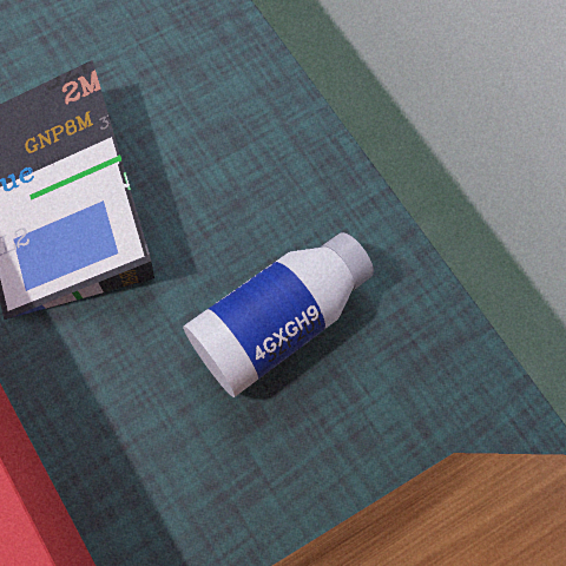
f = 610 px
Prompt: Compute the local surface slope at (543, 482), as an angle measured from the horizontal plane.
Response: 90 deg

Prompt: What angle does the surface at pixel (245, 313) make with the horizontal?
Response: 18 deg

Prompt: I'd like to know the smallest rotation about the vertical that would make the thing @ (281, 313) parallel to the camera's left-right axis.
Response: 38 deg

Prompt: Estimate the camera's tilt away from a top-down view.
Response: 17 deg

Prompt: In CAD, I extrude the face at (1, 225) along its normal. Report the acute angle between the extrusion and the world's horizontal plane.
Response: 68 deg

